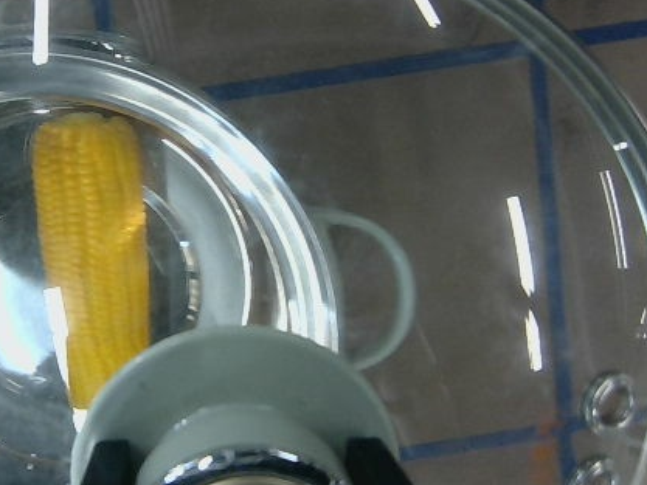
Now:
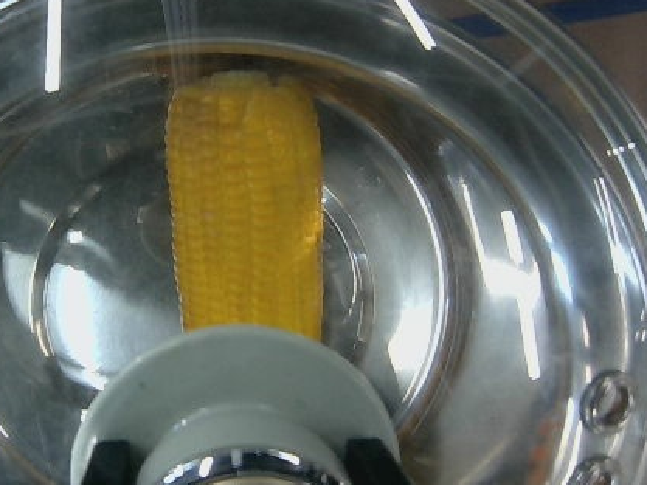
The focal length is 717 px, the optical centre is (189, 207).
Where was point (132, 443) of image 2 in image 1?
moved
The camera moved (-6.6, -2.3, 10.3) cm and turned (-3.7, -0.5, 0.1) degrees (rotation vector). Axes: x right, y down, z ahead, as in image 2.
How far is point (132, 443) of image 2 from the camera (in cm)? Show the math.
Match in image 1: it moved, so can't triangulate
Estimated depth: about 14.7 cm
